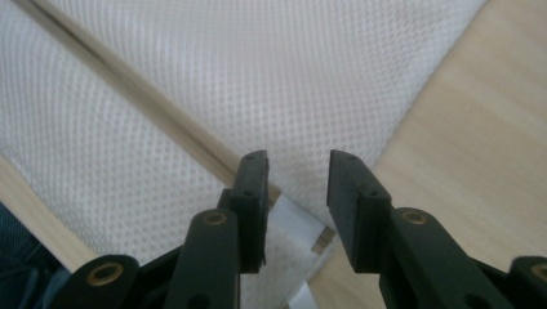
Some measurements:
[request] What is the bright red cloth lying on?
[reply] The cloth is white rather than red, and it is lying on a light wood-look surface.
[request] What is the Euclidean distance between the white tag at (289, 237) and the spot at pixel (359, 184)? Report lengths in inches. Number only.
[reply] 2.3
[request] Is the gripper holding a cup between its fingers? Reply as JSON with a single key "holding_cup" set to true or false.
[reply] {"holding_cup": false}
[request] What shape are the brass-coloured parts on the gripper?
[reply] The brass-coloured parts on the gripper are round.
